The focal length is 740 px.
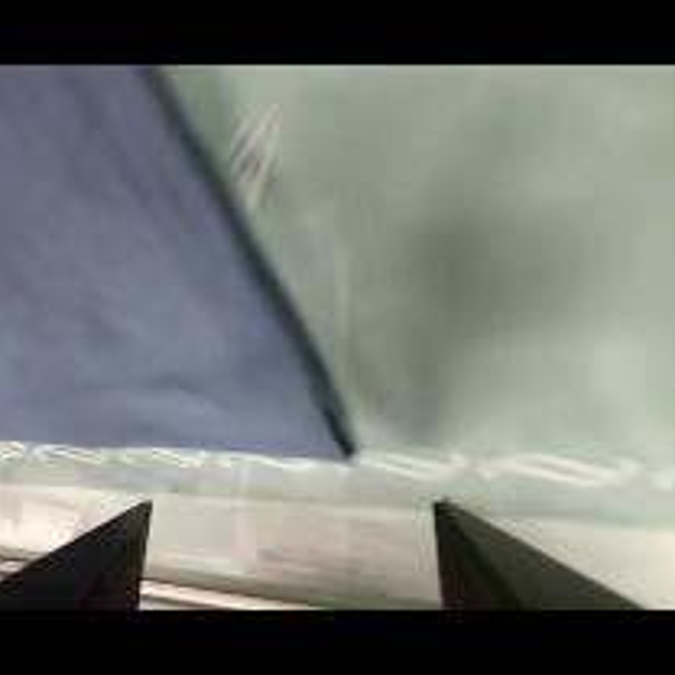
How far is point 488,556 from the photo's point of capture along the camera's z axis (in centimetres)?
16.0

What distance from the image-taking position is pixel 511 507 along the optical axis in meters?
0.208

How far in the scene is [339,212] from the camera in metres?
0.151

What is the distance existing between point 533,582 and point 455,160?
81mm

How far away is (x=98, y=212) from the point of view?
0.169 meters

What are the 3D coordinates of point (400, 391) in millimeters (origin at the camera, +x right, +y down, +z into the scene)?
(16, 13, 185)

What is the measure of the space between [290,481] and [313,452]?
21mm

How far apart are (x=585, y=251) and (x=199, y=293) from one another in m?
0.088

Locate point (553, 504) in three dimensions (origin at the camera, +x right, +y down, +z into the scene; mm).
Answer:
(58, 45, 201)

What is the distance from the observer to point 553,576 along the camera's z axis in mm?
147

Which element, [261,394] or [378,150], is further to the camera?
[261,394]

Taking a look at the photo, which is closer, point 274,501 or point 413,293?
point 413,293

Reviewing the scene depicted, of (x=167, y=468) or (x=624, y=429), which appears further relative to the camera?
(x=167, y=468)

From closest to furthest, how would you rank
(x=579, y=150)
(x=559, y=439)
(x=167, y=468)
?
(x=579, y=150)
(x=559, y=439)
(x=167, y=468)

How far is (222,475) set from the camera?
0.795ft

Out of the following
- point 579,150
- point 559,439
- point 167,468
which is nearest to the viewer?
point 579,150

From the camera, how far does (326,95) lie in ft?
0.436

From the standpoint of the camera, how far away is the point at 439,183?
13.9cm

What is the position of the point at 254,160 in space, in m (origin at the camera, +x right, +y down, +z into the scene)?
(-0.016, -0.035, 0.147)

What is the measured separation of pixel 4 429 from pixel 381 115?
197mm

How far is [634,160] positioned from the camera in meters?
0.127

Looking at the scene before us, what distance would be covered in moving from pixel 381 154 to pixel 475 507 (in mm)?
116

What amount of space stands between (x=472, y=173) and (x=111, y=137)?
73 millimetres
